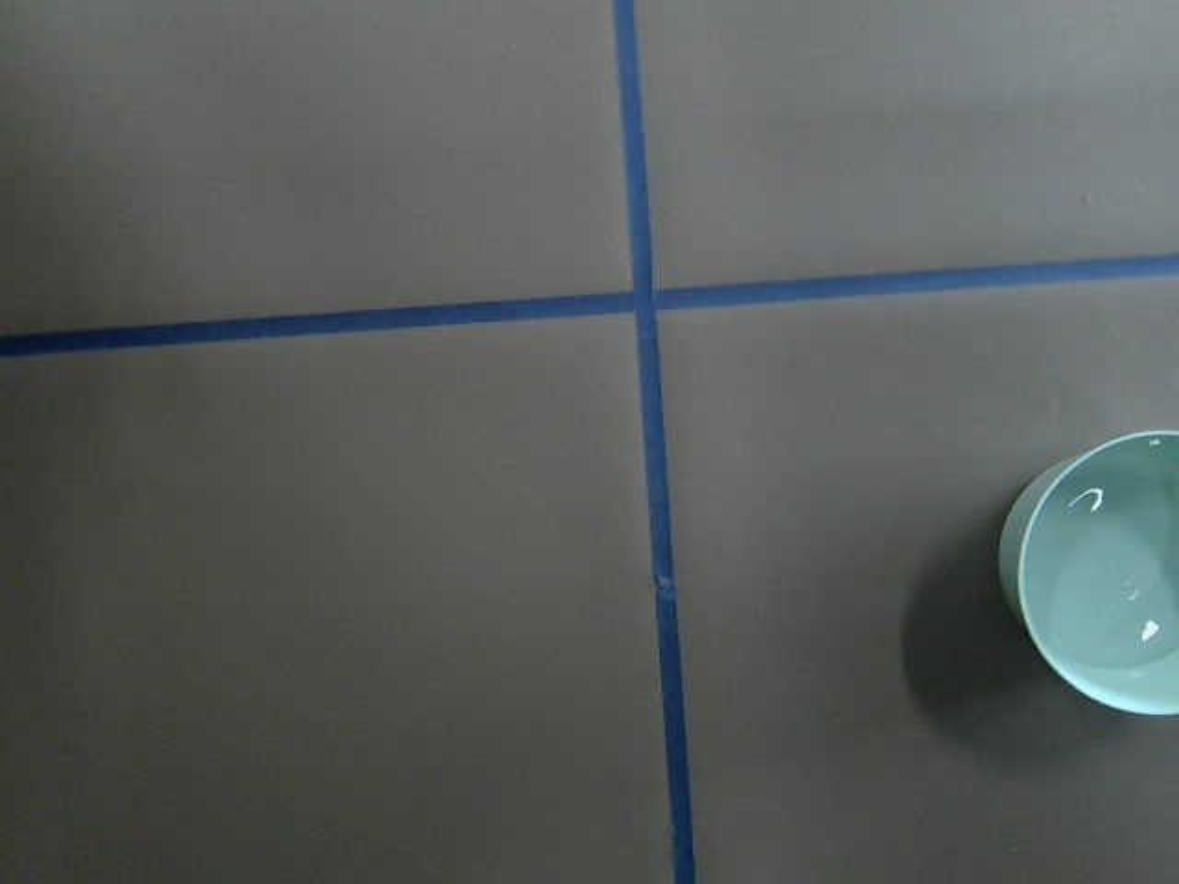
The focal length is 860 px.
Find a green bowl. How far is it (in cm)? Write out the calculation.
Position in the image: (1091, 533)
Edges: (1089, 452), (1089, 695)
Apparent span = 695 - 452 = 243 px
Real span ≈ 10.5 cm
Distance = focal length · real span / apparent span = 860 · 10.5 / 243 = 37.2 cm
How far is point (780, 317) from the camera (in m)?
0.401
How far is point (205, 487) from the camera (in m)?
0.407
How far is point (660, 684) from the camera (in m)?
0.407
